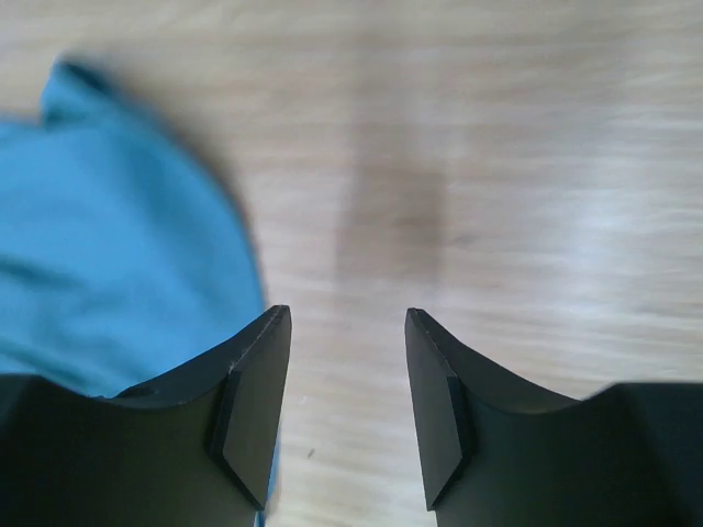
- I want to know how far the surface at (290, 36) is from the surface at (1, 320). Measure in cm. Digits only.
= 23
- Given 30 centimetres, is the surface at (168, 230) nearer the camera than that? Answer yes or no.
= Yes.
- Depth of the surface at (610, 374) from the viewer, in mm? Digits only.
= 187
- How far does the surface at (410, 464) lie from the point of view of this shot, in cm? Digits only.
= 23
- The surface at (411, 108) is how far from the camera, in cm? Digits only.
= 18
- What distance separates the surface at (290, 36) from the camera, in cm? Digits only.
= 18
